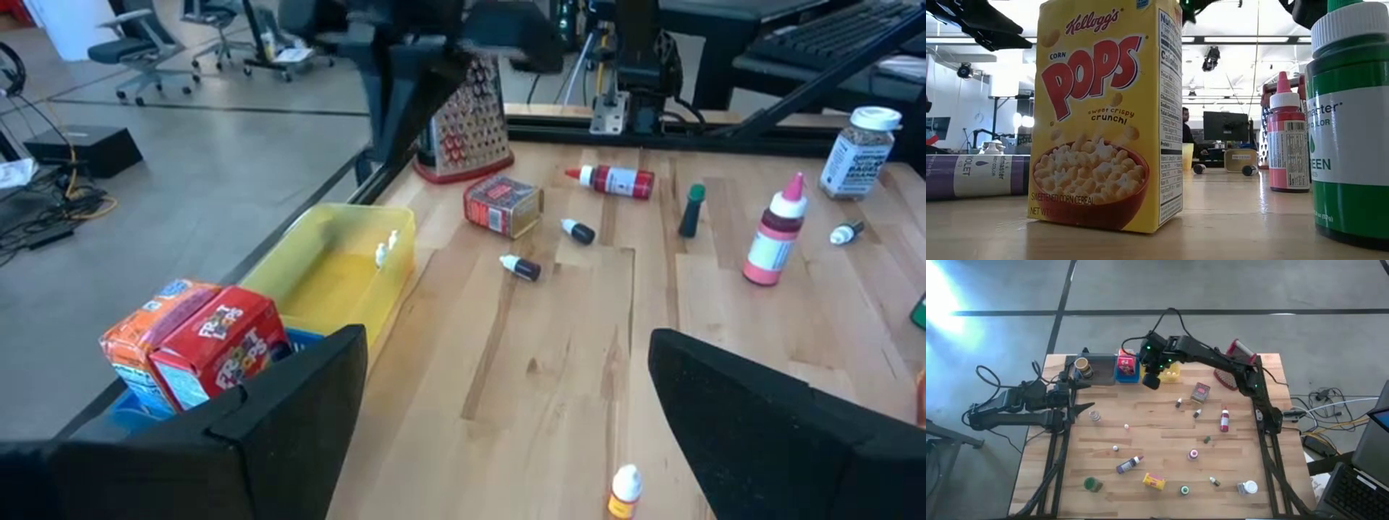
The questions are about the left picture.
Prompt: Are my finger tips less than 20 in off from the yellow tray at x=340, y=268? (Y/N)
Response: Y

